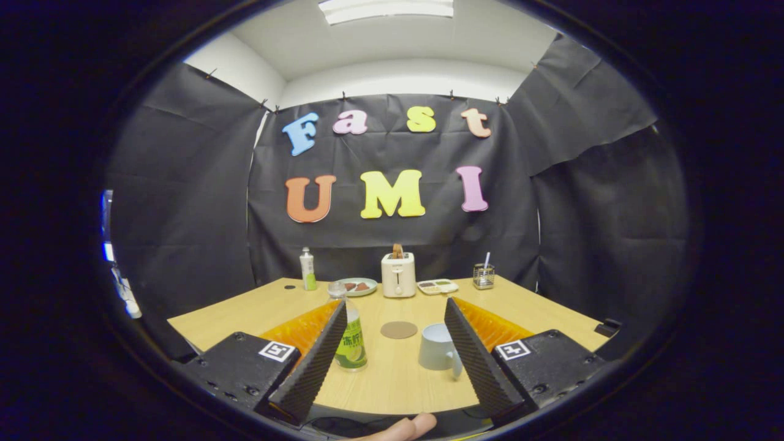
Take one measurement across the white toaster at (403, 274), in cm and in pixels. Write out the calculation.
True span ≈ 12.1 cm
Edge pixels: (381, 276), (415, 274)
Apparent span = √((415 - 381)² + (276 - 274)²) = 34 px
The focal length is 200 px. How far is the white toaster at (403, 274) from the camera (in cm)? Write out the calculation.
Distance from the camera = focal length × true span / apparent span = 200 × 12.1 / 34 = 71.2 cm
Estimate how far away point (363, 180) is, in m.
1.029
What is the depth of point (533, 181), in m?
0.992
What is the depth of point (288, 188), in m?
1.006
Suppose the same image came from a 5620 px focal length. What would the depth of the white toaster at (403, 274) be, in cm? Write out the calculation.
Distance from the camera = focal length × true span / apparent span = 5620 × 12.1 / 34 = 2000.1 cm
